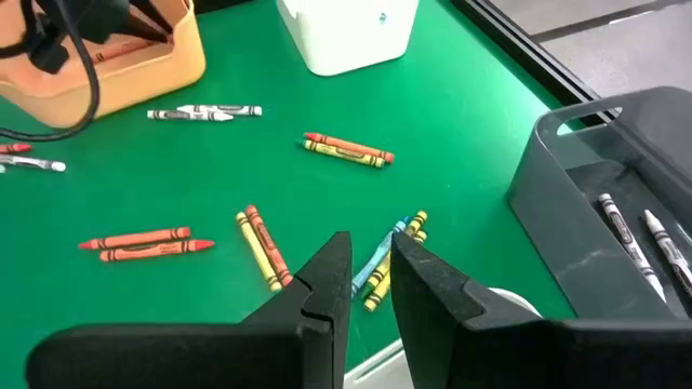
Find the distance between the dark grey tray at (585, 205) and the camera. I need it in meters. About 0.218m.
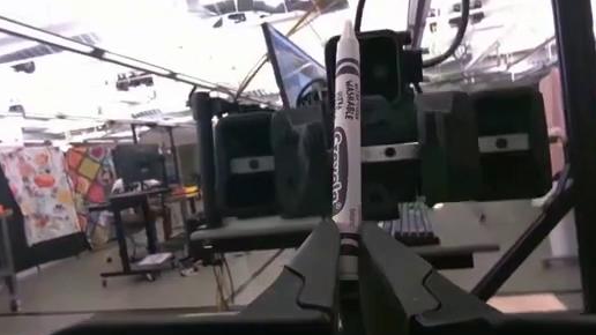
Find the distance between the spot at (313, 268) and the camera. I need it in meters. About 0.074m.
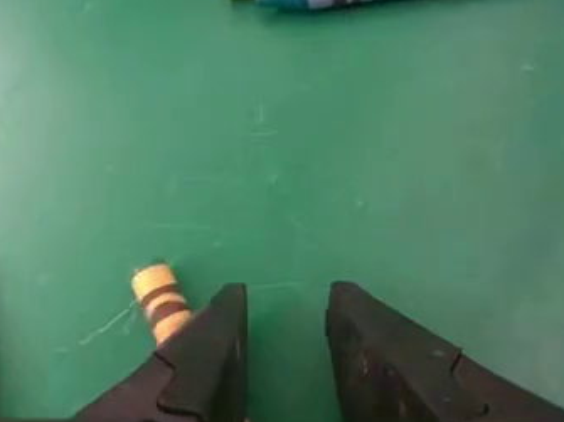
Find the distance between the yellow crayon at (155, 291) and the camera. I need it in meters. About 0.113m.
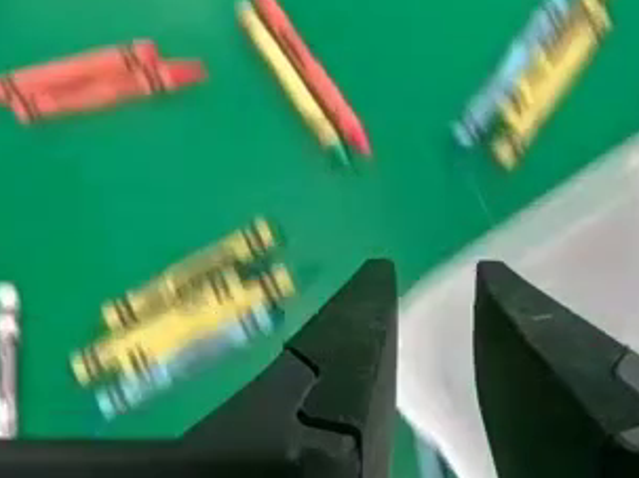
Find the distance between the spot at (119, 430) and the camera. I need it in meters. About 0.287m.
